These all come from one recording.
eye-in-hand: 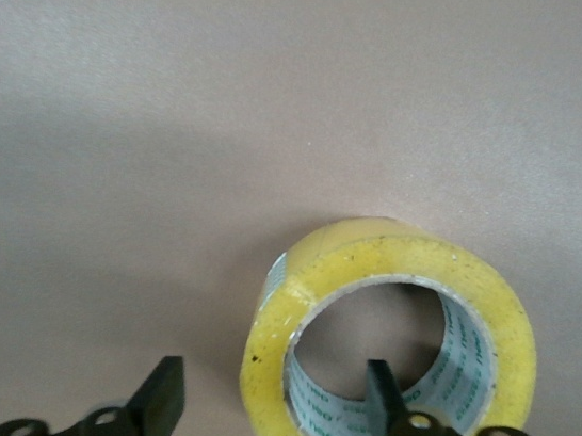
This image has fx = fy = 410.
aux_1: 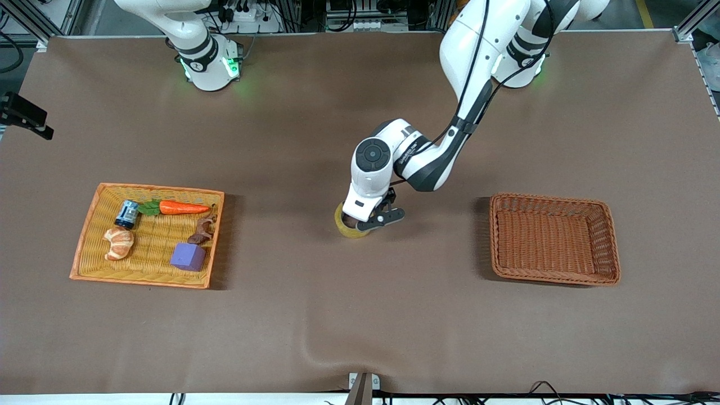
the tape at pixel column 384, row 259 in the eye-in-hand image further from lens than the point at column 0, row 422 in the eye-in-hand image No
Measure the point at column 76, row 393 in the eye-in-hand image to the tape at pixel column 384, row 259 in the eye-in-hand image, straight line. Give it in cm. 17 centimeters
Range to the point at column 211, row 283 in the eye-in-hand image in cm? 19 centimeters
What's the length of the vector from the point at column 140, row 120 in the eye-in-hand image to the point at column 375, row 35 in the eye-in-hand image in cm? 11 centimeters
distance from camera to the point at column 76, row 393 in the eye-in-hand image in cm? 20 centimeters
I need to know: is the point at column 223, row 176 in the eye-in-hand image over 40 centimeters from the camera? No
